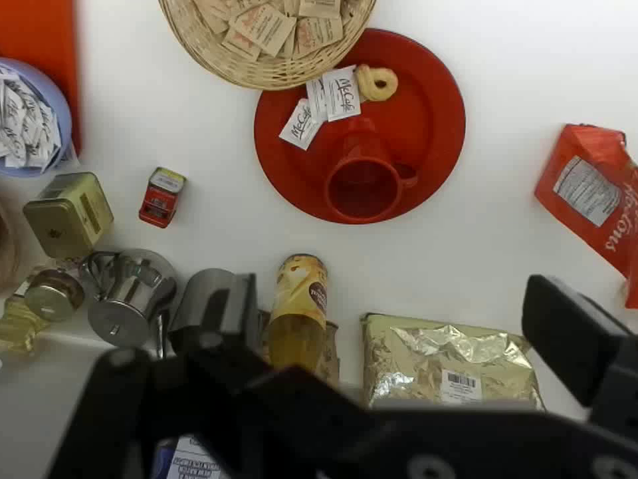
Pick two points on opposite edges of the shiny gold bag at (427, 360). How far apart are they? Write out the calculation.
True span ≈ 26.0 cm
Opposite edges: (363, 358), (532, 364)
Span in the image = √((532 - 363)² + (364 - 358)²) = 169 px
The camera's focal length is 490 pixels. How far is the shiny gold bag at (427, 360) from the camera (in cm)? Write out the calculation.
Distance from the camera = focal length · true span / span in the image = 490 · 26.0 / 169 = 75.4 cm
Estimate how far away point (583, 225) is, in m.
0.558
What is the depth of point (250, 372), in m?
0.104
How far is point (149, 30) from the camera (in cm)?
58.9
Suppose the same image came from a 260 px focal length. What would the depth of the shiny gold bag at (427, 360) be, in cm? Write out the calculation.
Distance from the camera = focal length · true span / span in the image = 260 · 26.0 / 169 = 40.0 cm
